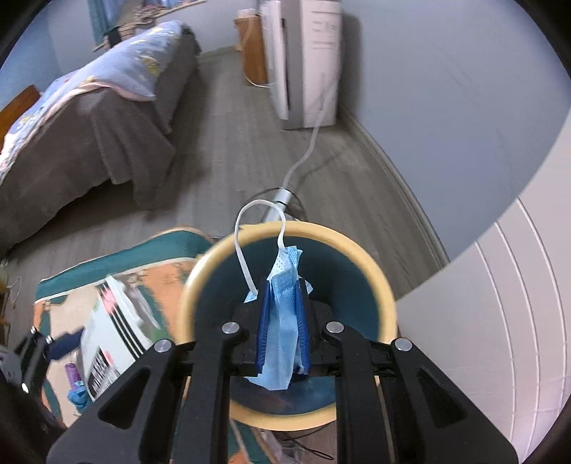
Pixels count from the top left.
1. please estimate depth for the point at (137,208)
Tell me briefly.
I'd say 0.687 m.
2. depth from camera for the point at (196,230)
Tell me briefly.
Its depth is about 0.356 m.
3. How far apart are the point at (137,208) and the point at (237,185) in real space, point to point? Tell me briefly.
It's about 0.401 m.
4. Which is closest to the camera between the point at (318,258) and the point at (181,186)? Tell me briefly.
Going with the point at (318,258).
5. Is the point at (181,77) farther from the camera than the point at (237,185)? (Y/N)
Y.
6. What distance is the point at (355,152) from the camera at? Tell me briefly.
I'd estimate 0.765 m.
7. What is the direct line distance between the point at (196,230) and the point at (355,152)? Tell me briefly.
The distance is about 0.663 m.
